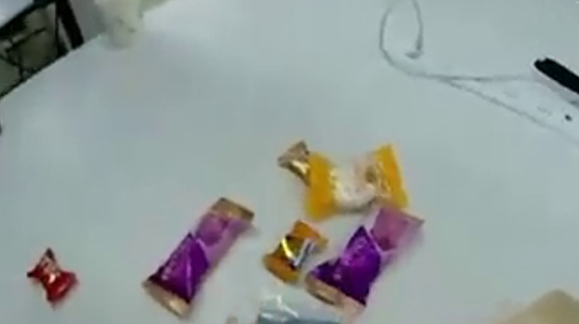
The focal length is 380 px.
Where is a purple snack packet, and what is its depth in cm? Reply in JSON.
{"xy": [344, 280], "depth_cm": 22.4}
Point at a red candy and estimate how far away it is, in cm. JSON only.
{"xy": [56, 280], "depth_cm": 23.7}
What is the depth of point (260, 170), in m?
0.310
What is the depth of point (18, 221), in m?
0.293
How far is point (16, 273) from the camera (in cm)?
25.3
